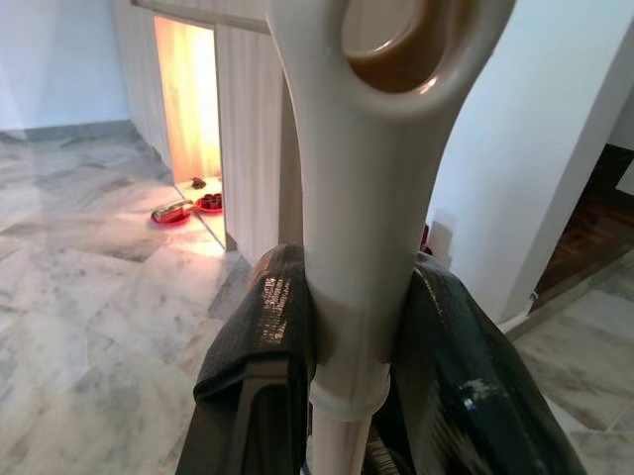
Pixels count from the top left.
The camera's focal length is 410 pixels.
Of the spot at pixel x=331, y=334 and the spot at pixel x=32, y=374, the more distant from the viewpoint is the spot at pixel x=32, y=374.
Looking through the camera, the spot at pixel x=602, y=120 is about 34.2 inches away.
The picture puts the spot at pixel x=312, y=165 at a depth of 2.5 inches.
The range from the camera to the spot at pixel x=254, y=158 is 44.9 inches.
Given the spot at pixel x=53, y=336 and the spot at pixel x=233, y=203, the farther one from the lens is the spot at pixel x=233, y=203.
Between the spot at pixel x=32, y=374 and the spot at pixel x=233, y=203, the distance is 28.7 inches.
